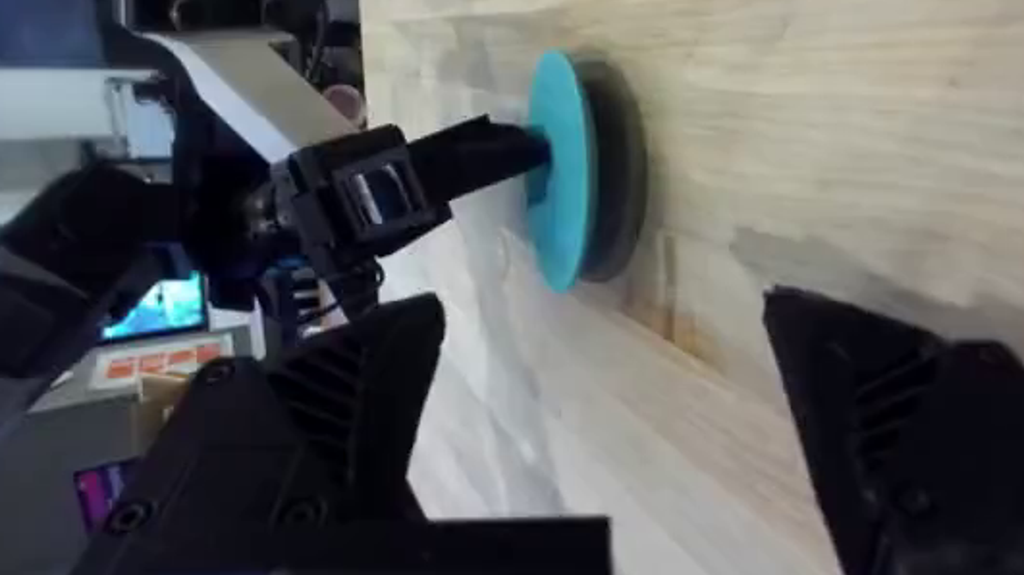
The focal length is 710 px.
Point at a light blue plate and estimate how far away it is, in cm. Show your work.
Pixel: (562, 186)
Endpoints: (561, 53), (561, 290)
Size in the image = 290 − 53 = 237 px
Actual size ≈ 11.0 cm
Distance = focal length × actual size ÷ size in the image = 710 × 11.0 ÷ 237 = 33.0 cm
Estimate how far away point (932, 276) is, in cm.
18.5
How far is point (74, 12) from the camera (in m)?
4.30
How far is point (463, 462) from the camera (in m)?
0.60
